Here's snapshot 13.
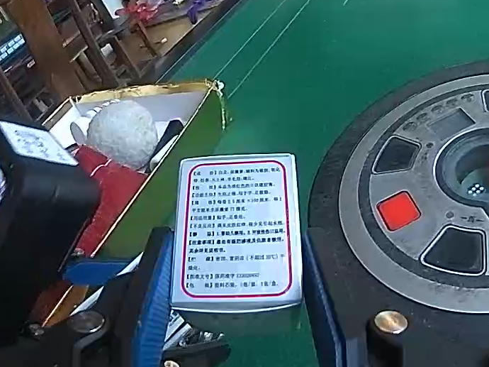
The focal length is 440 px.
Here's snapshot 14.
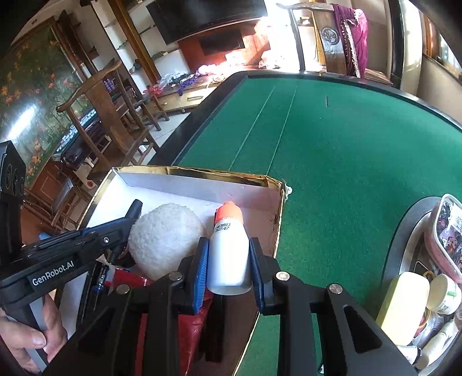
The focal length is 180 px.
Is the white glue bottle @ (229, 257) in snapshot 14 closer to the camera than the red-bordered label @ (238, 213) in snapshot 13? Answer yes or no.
yes
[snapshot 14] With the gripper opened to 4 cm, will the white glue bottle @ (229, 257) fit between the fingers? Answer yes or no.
yes
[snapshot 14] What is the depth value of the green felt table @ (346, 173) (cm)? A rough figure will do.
around 17 cm
